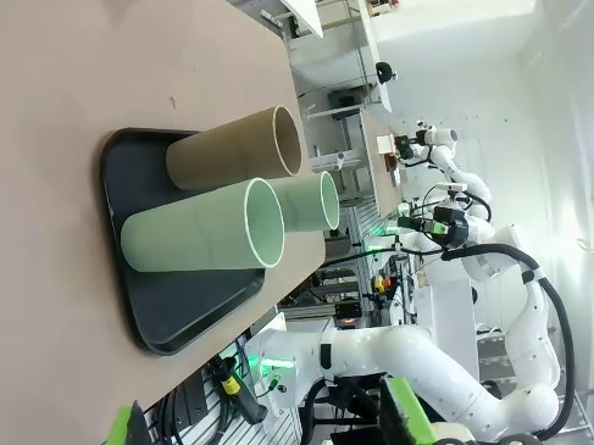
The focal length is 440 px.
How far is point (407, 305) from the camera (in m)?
2.660
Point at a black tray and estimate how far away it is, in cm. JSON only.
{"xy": [172, 306], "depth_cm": 52.4}
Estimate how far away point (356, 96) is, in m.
4.216
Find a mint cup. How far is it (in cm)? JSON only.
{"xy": [229, 227], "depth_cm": 39.0}
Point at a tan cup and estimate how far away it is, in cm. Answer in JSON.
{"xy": [256, 145], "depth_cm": 48.3}
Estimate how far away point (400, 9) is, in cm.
391.2
